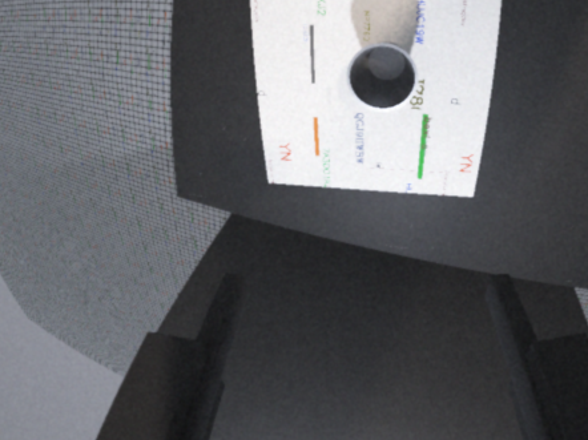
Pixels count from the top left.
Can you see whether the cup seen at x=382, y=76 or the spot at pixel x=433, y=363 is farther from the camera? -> The spot at pixel x=433, y=363 is deeper.
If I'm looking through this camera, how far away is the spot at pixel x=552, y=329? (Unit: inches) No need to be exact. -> Its depth is about 26 in.
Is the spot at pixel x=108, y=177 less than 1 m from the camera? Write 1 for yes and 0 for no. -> 0
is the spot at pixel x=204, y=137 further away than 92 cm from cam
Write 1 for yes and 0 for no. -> 0
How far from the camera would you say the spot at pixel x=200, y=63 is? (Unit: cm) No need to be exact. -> Roughly 43 cm.
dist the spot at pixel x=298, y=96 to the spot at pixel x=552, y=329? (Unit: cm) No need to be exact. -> Estimated: 79 cm.
